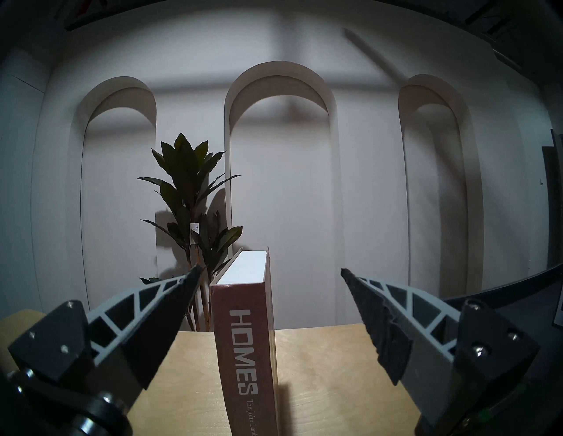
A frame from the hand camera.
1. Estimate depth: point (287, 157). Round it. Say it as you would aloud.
One hundred sixty-four centimetres
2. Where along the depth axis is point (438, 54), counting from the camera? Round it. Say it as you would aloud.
One hundred fifty-two centimetres
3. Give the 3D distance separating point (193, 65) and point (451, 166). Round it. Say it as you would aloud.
Two hundred twenty-nine centimetres
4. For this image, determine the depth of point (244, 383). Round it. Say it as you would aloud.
Fifteen centimetres
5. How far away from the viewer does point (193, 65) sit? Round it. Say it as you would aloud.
One hundred forty-two centimetres
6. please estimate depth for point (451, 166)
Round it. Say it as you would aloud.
One hundred seventy centimetres
